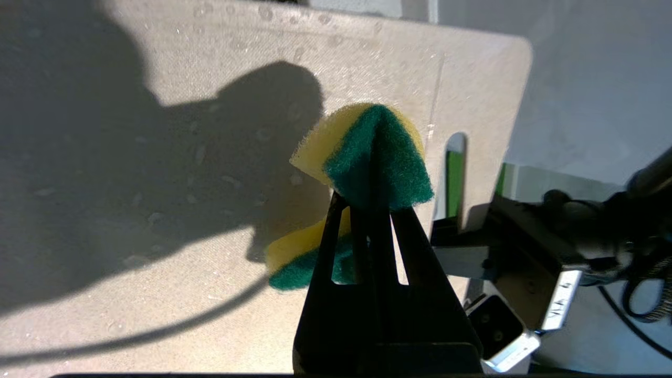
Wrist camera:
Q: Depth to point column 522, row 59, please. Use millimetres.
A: 187 millimetres or so.
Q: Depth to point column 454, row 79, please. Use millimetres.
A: 183 millimetres or so.
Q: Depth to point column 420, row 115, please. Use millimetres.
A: 186 millimetres or so.
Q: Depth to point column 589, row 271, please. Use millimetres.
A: 195 millimetres or so.
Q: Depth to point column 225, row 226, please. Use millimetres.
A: 177 millimetres or so.
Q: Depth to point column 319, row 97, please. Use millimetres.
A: 169 millimetres or so.
